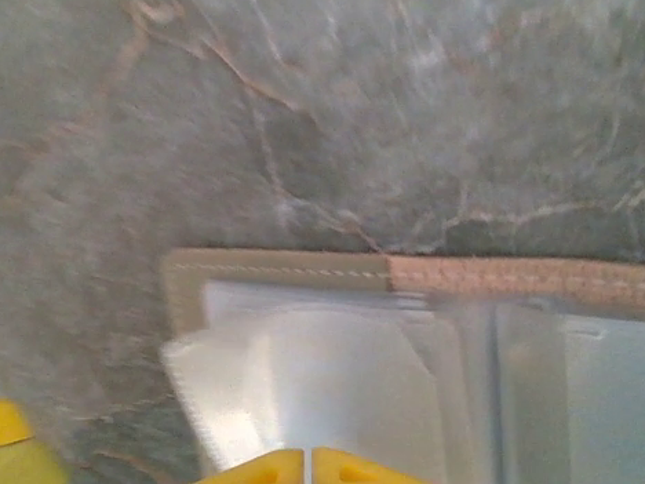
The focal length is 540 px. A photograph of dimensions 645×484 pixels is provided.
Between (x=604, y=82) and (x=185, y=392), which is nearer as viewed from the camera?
(x=604, y=82)

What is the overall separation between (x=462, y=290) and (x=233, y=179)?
0.053 metres

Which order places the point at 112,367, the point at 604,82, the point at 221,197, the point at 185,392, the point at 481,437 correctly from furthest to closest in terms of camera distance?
the point at 112,367, the point at 185,392, the point at 221,197, the point at 481,437, the point at 604,82

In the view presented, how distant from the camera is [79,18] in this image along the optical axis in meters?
0.130

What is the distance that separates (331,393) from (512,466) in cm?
3.6

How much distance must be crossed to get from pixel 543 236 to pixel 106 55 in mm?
105

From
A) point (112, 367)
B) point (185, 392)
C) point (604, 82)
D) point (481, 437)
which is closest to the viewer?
point (604, 82)

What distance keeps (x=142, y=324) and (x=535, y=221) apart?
10.7cm

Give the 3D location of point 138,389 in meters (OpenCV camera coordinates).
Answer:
(-0.055, 0.044, 0.156)

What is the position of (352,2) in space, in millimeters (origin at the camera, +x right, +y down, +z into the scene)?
(5, -39, 91)

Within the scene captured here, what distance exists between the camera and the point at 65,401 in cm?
18.4

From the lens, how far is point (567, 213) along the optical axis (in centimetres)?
8.0

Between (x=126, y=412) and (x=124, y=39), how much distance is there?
0.108 meters

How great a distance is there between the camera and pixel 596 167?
76mm

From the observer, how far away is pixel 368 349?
0.103m

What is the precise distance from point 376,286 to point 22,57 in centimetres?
11.9

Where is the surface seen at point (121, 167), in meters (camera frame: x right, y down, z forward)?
(-0.050, -0.019, 0.134)

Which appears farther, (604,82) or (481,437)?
(481,437)

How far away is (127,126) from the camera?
0.129 m

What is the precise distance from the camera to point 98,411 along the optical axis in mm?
173

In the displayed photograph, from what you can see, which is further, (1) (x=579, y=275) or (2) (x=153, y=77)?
(2) (x=153, y=77)

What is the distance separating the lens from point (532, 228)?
0.083 m

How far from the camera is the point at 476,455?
95 mm
